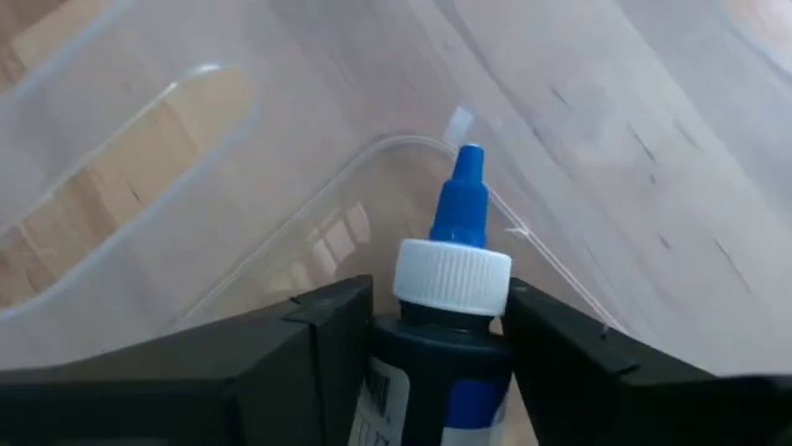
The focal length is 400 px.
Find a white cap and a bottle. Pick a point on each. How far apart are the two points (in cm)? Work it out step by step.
White cap: at (452, 276), depth ~ 8.6 cm
Bottle: at (438, 373), depth ~ 7.9 cm
Difference in the image plane ~ 1.8 cm
Depth difference = 8.6 - 7.9 = 0.7 cm
Straight-line distance = sqrt(difference in the image plane**2 + depth difference**2) = sqrt(1.8**2 + 0.7**2) = 1.9 cm
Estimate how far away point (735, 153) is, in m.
0.121
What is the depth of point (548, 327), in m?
0.077
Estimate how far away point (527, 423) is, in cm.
11.7
